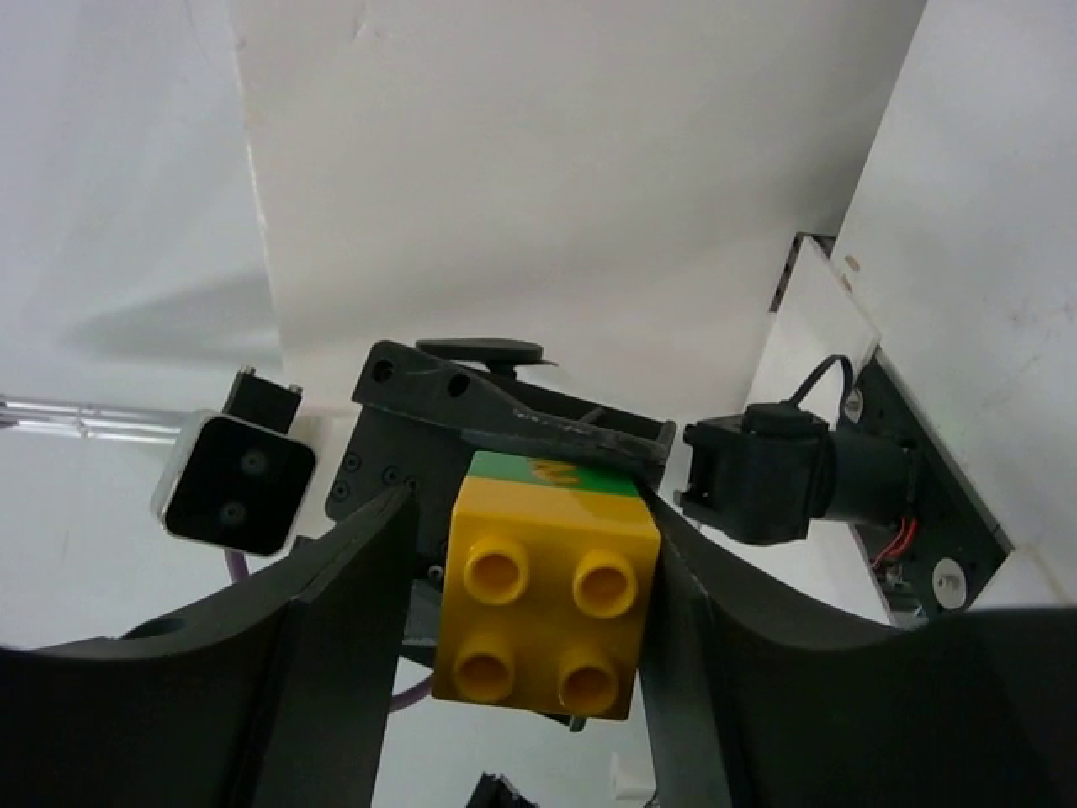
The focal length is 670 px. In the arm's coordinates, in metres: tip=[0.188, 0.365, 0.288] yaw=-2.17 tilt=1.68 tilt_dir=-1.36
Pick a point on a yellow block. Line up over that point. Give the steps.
Yellow block: pixel (551, 539)
Going straight down, the gripper lands: right of the picture
Gap right in the picture ≈ 0.004 m
Gap up in the picture ≈ -0.041 m
Picture right, in the arm's axes = (cos(yaw), sin(yaw)) = (cos(-2.17), sin(-2.17)) = (-0.564, -0.826)
Picture up, in the arm's axes = (-sin(yaw), cos(yaw)) = (0.826, -0.564)
Move = gap right * picture right + gap up * picture up = 0.004 * (-0.564, -0.826) + (-0.041) * (0.826, -0.564) = (-0.036, 0.020) m
New position = tip + move = (0.188, 0.365) + (-0.036, 0.020) = (0.152, 0.385) m
Distance to move = sqrt((-0.036)^2 + 0.020^2) = 0.041 m
Lined up already (within 0.02 m)? 0.041 >= 0.02, so no
